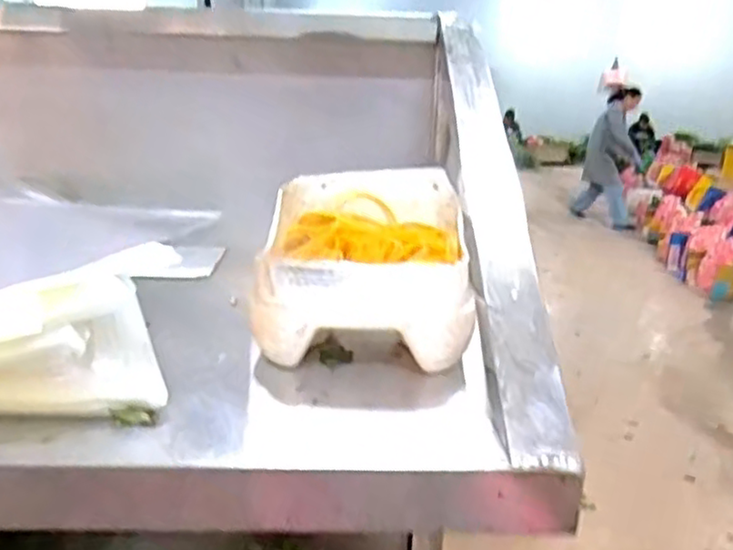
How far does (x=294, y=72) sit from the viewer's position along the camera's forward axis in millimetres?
870

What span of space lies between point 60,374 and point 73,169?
48.4 cm

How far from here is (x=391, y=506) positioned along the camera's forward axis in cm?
36.4

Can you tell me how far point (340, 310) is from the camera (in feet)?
1.445

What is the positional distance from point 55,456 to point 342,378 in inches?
7.17

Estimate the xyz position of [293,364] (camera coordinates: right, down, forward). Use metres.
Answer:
(-0.048, 0.059, 0.459)

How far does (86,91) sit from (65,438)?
0.532 m

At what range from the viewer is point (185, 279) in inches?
25.87

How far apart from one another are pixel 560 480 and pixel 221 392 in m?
0.206

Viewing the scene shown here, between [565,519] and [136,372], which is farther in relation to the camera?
[136,372]

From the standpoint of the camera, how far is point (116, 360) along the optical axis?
16.16 inches

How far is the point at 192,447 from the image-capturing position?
366 mm

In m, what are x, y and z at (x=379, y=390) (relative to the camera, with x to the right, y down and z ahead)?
(0.008, 0.074, 0.446)

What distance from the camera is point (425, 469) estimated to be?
0.359 metres

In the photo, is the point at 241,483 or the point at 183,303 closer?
the point at 241,483

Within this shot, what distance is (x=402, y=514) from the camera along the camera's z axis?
36.4 centimetres

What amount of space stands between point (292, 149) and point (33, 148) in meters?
0.314

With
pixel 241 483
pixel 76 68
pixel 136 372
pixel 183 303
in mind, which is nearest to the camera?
pixel 241 483

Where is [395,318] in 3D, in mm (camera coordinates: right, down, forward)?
(18, 27, 438)

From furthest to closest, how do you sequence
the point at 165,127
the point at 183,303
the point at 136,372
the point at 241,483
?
the point at 165,127
the point at 183,303
the point at 136,372
the point at 241,483

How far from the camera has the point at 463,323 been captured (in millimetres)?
449

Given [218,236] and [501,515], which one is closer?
[501,515]

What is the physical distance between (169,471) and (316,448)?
0.250ft
